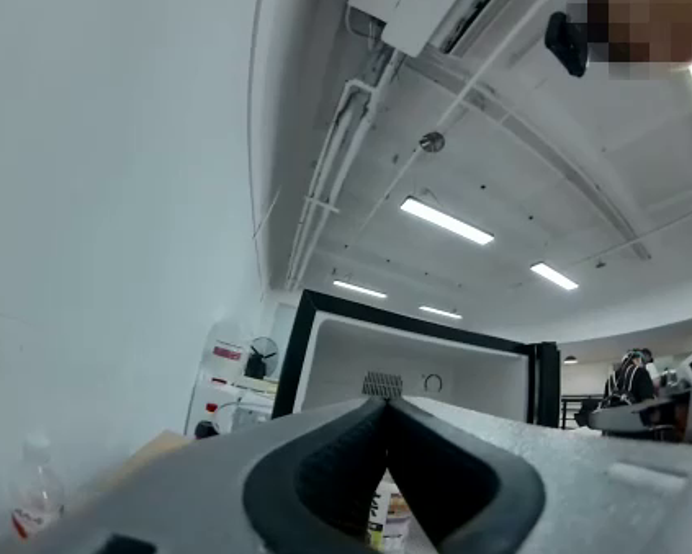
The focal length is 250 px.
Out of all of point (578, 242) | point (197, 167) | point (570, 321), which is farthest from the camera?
point (570, 321)

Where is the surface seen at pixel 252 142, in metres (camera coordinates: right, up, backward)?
(-0.553, 0.767, -1.317)

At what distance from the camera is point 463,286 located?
16.815ft

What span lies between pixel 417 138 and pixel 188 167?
2.592 m

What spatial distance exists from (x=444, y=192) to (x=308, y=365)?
350.3cm

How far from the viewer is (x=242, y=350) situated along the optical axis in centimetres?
171.7

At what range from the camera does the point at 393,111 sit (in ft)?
7.897

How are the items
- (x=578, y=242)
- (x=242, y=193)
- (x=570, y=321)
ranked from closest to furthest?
(x=242, y=193), (x=578, y=242), (x=570, y=321)

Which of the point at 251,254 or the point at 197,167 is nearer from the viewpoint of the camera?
the point at 197,167

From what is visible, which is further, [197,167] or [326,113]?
[326,113]

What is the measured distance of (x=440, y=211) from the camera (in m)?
2.525

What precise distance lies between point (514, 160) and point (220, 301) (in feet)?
11.104

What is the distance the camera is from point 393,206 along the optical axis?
3753mm

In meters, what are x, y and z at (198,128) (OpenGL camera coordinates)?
(-0.523, 0.509, -0.740)

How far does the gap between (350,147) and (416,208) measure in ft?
3.283

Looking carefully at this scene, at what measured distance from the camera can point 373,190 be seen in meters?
3.611

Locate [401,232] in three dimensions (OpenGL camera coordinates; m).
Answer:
(0.974, 0.792, -4.265)

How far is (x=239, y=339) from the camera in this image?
5.906 feet

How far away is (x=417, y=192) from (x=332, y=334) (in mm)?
3463

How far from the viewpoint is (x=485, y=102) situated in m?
1.819

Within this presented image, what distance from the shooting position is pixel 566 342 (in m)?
4.114

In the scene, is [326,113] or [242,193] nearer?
[242,193]

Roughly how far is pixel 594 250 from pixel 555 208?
1336 mm
